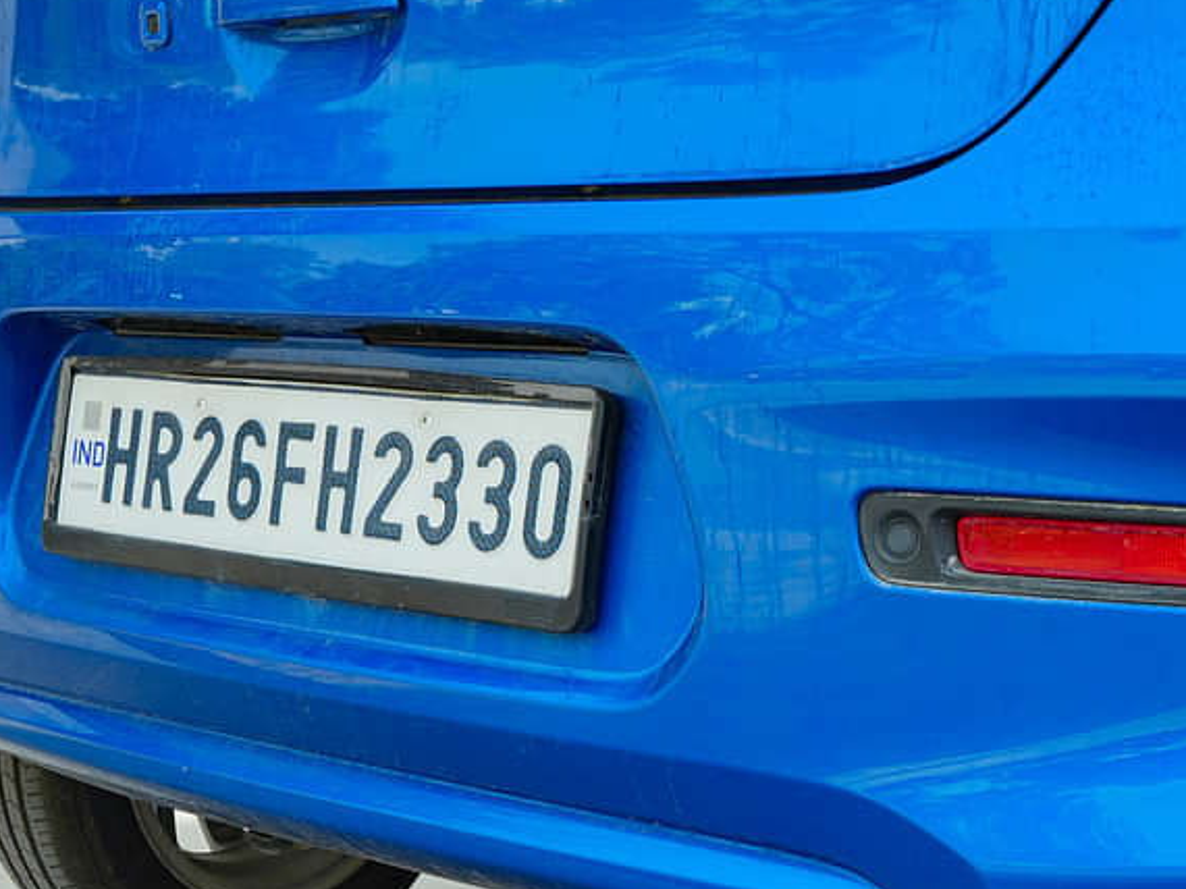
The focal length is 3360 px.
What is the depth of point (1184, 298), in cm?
229.0
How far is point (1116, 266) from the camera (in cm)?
231.3
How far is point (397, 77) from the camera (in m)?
2.63
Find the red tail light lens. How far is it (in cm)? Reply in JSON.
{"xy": [1126, 553], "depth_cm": 233.6}
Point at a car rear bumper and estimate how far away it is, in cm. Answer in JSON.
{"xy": [962, 362], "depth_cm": 235.4}
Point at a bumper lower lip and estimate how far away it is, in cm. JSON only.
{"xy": [455, 825], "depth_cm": 267.3}
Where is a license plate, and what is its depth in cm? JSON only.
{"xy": [339, 487], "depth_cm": 271.6}
